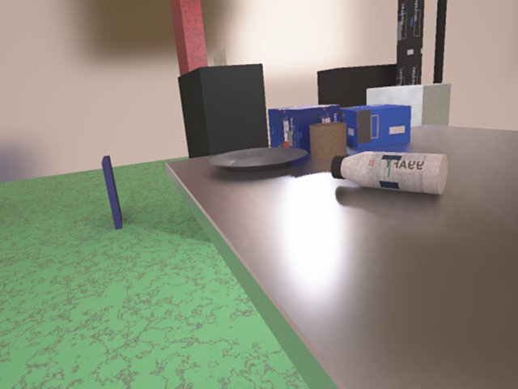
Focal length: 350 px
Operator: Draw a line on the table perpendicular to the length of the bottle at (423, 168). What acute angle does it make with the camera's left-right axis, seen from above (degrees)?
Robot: 50 deg.
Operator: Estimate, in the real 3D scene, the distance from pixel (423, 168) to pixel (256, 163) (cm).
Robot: 30.6 centimetres.
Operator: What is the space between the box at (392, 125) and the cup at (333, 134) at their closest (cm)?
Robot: 4.2 centimetres.
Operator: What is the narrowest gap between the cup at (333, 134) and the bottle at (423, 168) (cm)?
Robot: 16.6 centimetres.
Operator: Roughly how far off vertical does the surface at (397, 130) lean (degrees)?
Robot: 0 deg.
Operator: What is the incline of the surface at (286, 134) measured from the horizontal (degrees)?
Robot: 90 deg.
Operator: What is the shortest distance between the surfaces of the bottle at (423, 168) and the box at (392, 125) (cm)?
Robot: 25.1 centimetres.
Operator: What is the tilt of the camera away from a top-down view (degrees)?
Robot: 74 deg.
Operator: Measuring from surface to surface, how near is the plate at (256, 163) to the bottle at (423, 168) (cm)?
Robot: 10.7 centimetres.
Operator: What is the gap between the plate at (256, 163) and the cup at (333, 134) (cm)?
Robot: 1.8 centimetres.
